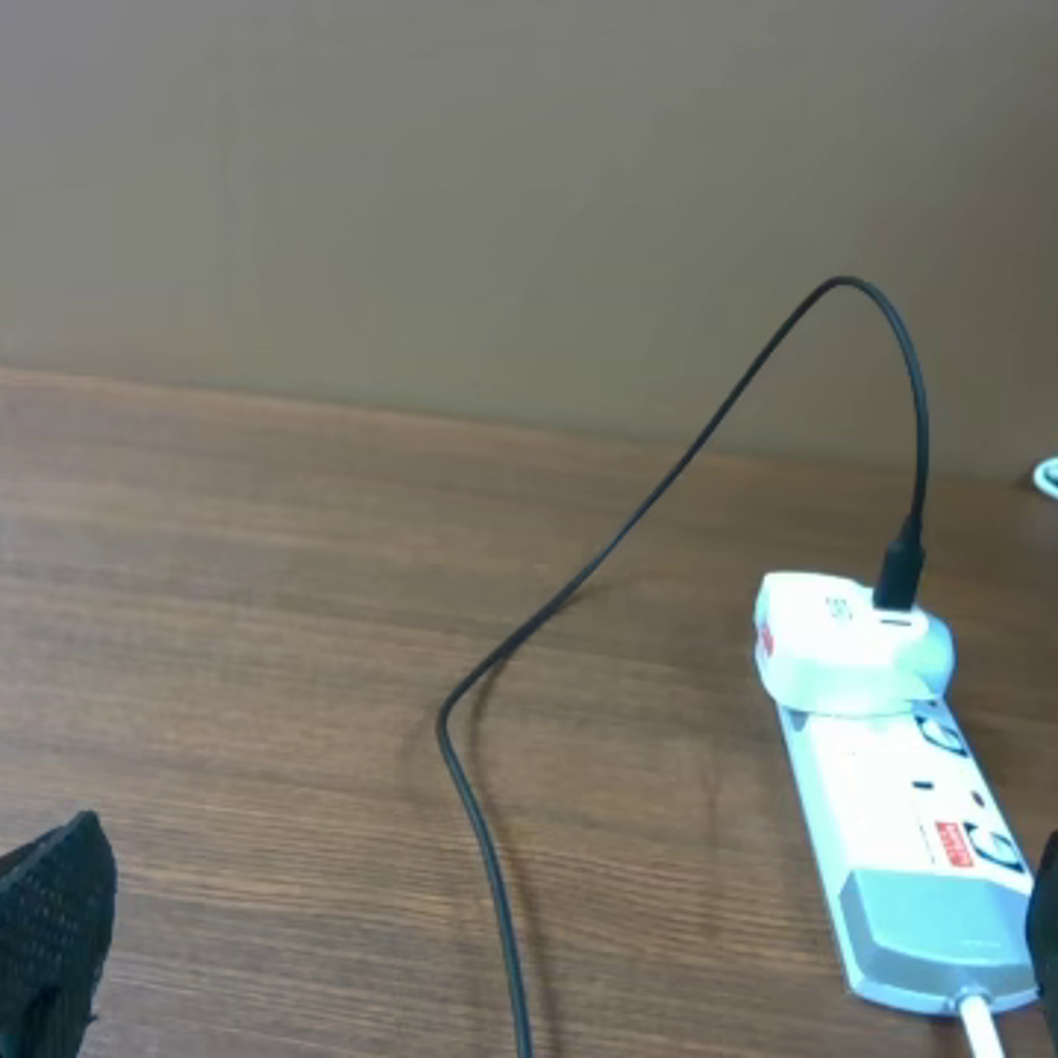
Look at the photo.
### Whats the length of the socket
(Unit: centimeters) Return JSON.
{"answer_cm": 15.2}

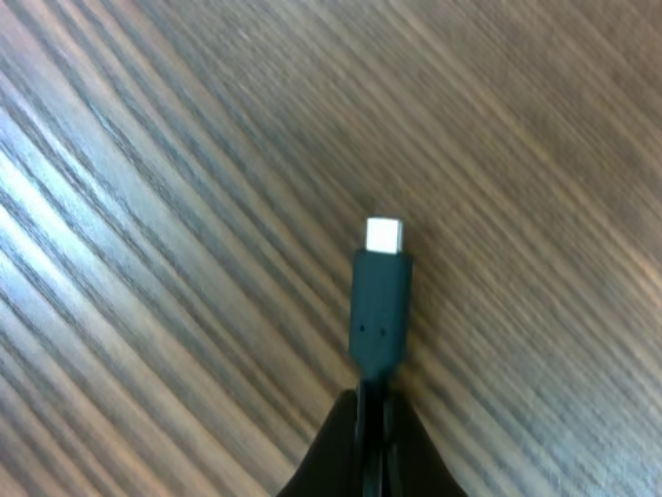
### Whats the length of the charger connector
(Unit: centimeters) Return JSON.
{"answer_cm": 3.5}

